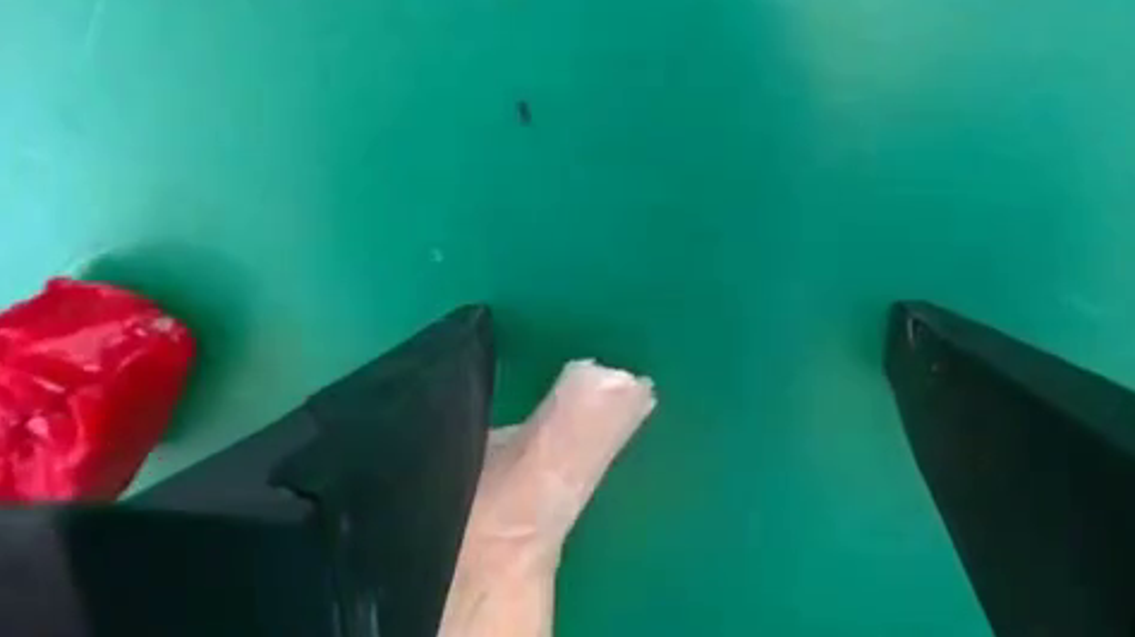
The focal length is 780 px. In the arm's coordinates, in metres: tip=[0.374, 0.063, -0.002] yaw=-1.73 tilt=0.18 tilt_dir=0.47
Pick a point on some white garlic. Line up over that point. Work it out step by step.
White garlic: pixel (551, 465)
Spot straight below the gripper: (679, 340)
Error right in the image: about -0.018 m
Error up in the image: about -0.018 m
Image right, in the arm's axes = (cos(yaw), sin(yaw)) = (cos(-1.73), sin(-1.73)) = (-0.159, -0.987)
Image up, in the arm's axes = (-sin(yaw), cos(yaw)) = (0.987, -0.159)
Move = error right * image right + error up * image up = -0.018 * (-0.159, -0.987) + (-0.018) * (0.987, -0.159) = (-0.015, 0.021) m
Target = tip + move = (0.374, 0.063) + (-0.015, 0.021) = (0.359, 0.084) m
Distance to move = sqrt((-0.015)^2 + 0.021^2) = 0.026 m
Already lined up (within 0.02 m)? 0.026 >= 0.02, so no
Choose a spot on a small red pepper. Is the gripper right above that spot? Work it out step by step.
Small red pepper: pixel (58, 389)
Spot straight below the gripper: (679, 340)
Error right in the image: about -0.078 m
Error up in the image: about -0.001 m
Image right, in the arm's axes = (cos(yaw), sin(yaw)) = (cos(-1.73), sin(-1.73)) = (-0.159, -0.987)
Image up, in the arm's axes = (-sin(yaw), cos(yaw)) = (0.987, -0.159)
Move = error right * image right + error up * image up = -0.078 * (-0.159, -0.987) + (-0.001) * (0.987, -0.159) = (0.011, 0.077) m
Target = tip + move = (0.374, 0.063) + (0.011, 0.077) = (0.385, 0.140) m
Distance to move = sqrt(0.011^2 + 0.077^2) = 0.078 m
Lined up (within 0.02 m)? 0.078 >= 0.02, so no
